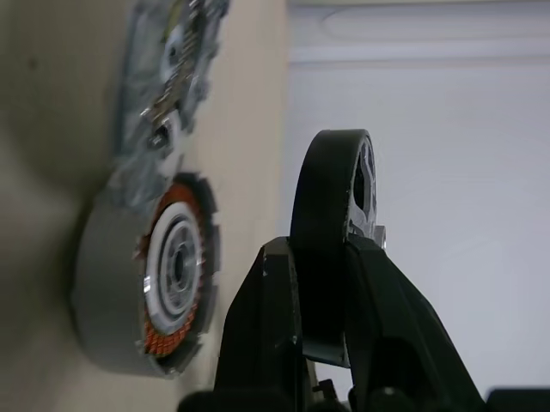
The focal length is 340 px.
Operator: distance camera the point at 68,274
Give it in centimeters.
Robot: 11.3 cm
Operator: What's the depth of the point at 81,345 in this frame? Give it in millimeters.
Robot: 121 mm
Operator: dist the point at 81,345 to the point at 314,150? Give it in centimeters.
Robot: 10.7 cm
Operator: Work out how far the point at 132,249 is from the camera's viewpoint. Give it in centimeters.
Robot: 11.2 cm
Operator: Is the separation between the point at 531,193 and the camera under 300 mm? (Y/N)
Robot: N
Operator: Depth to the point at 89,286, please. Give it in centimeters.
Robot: 11.2 cm
